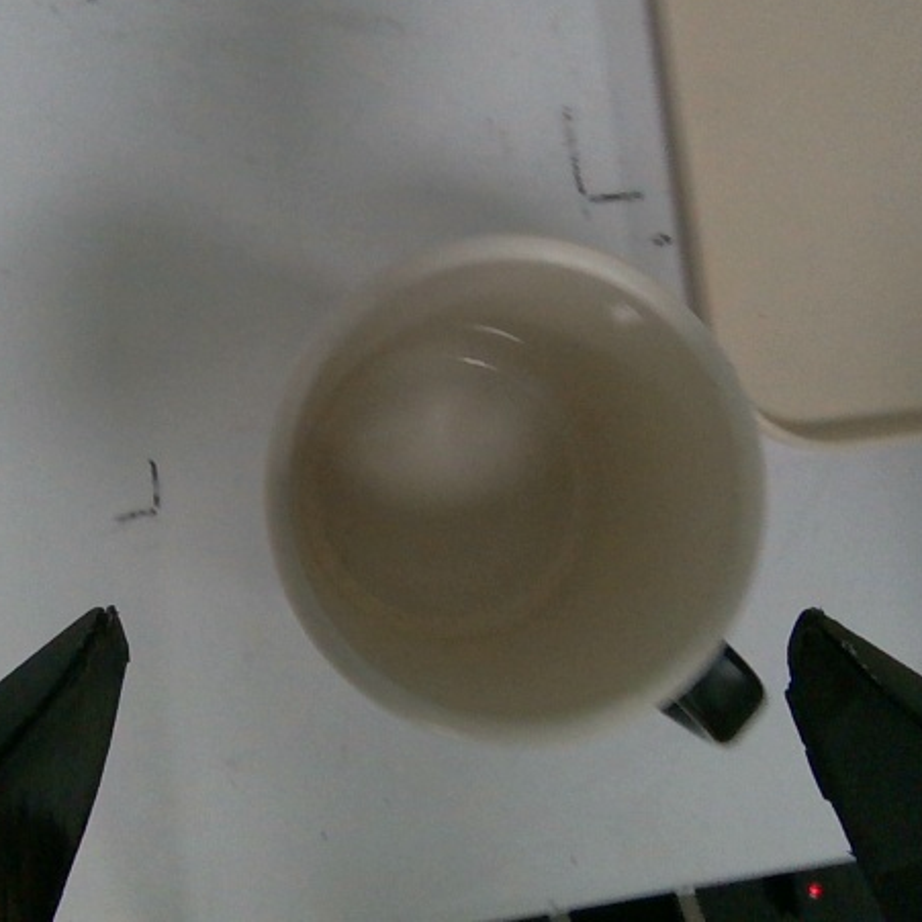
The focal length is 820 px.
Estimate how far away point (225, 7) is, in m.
0.24
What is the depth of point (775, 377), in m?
0.25
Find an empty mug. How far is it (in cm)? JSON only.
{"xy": [514, 481], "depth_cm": 23.6}
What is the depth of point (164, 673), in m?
0.23
